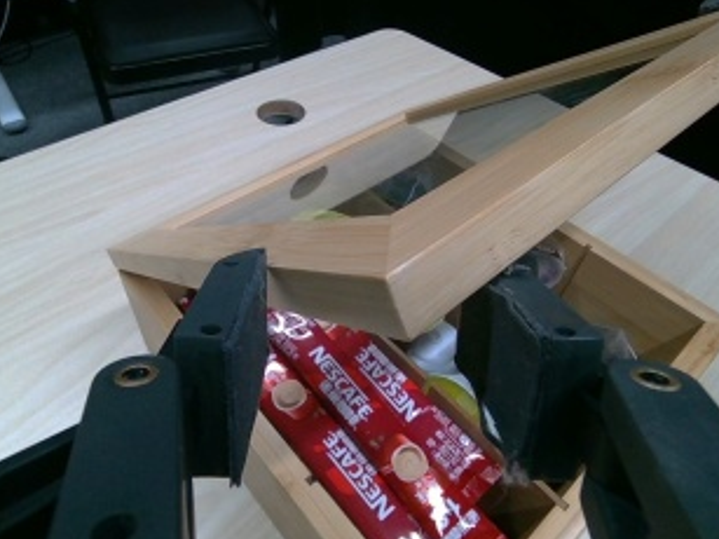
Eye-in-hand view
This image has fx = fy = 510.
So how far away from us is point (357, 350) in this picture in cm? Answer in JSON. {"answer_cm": 24.1}
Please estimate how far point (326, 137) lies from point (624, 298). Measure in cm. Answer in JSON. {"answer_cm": 30.1}
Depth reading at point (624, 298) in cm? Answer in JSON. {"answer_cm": 30.0}
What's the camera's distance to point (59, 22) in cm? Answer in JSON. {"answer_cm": 199.8}
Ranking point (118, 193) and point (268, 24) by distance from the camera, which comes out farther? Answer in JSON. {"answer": "point (268, 24)"}
